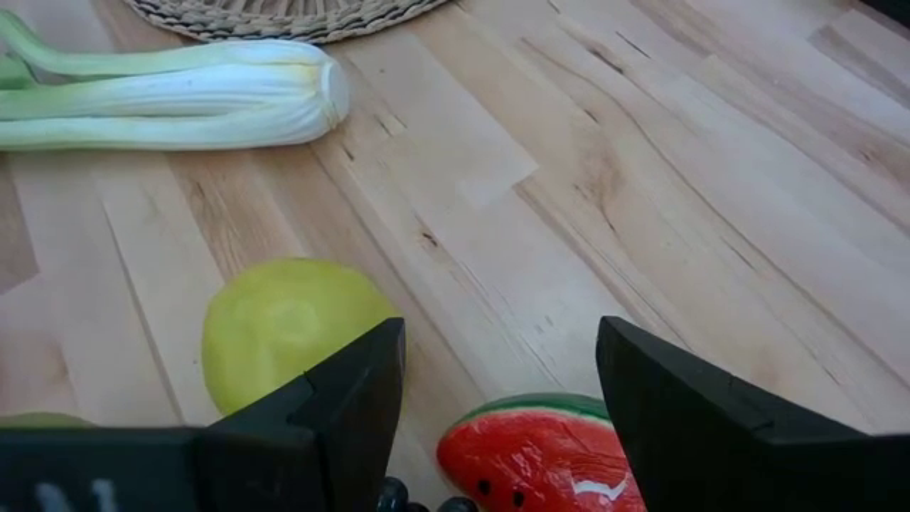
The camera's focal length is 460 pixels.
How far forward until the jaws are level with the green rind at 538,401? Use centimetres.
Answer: 4.9 centimetres
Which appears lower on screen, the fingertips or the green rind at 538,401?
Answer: the green rind at 538,401
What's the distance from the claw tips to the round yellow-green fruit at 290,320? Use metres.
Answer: 0.083 metres
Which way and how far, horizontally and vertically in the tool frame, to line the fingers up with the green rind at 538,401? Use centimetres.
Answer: 1.8 centimetres right / 5.7 centimetres down
